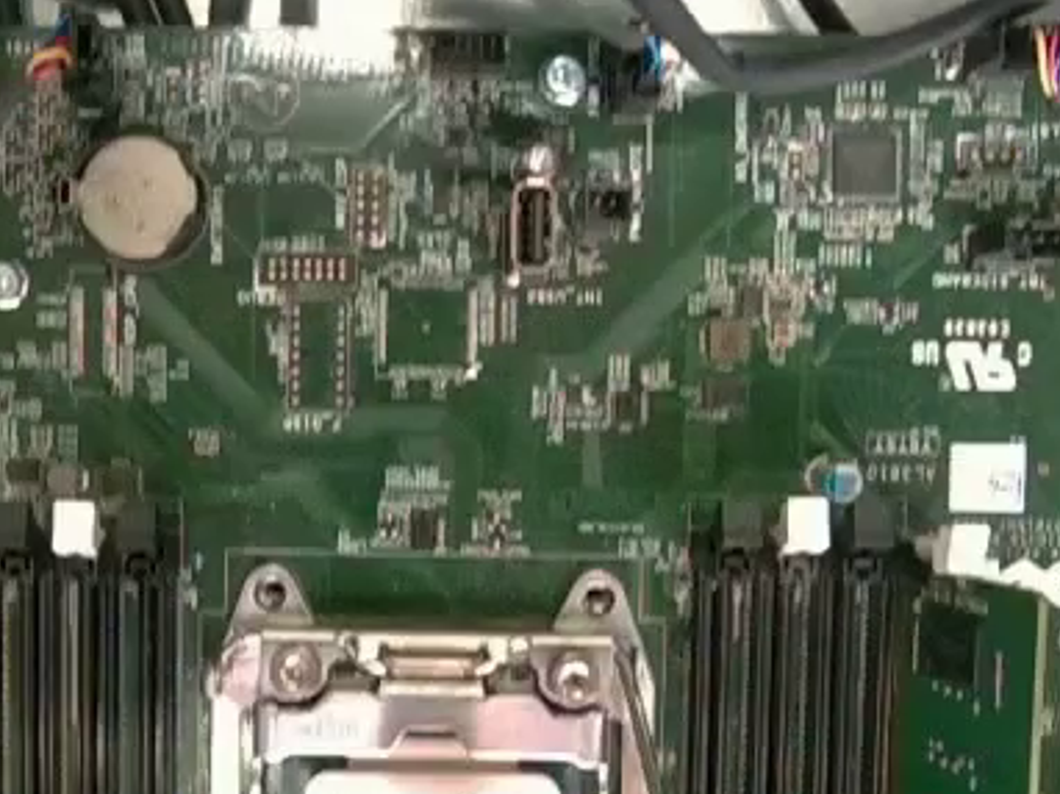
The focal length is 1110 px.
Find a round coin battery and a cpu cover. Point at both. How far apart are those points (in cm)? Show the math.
Round coin battery: pixel (134, 192), depth ≈ 18.2 cm
Cpu cover: pixel (431, 664), depth ≈ 18.4 cm
Gap across the image ≈ 9.2 cm
Depth gap = 18.4 - 18.2 = 0.2 cm
Distance = √(gap across the image² + depth gap²) = √(9.2² + 0.2²) = 9.2 cm
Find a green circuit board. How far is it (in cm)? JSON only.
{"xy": [611, 395], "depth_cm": 18.7}
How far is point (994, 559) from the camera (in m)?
0.19
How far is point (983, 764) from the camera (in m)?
0.16
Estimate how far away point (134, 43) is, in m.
0.19
